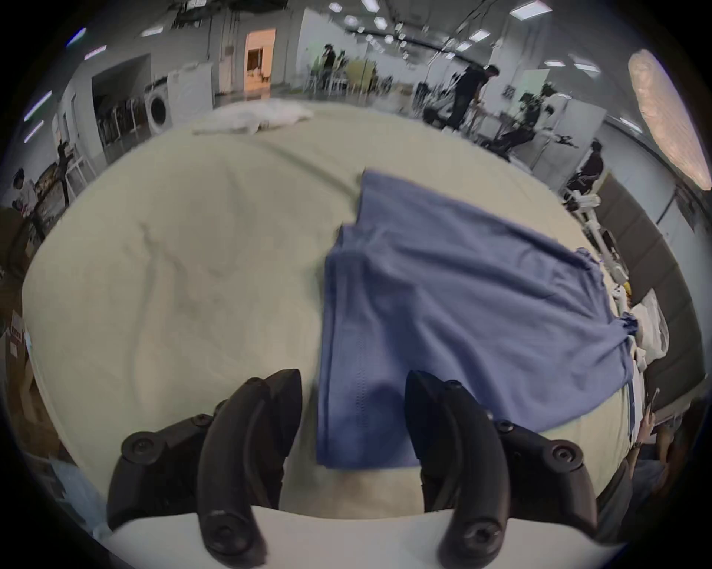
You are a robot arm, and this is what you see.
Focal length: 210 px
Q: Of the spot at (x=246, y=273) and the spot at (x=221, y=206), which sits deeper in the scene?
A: the spot at (x=221, y=206)
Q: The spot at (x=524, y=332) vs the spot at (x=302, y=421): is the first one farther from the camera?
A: yes
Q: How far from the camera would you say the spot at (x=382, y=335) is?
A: about 141 mm
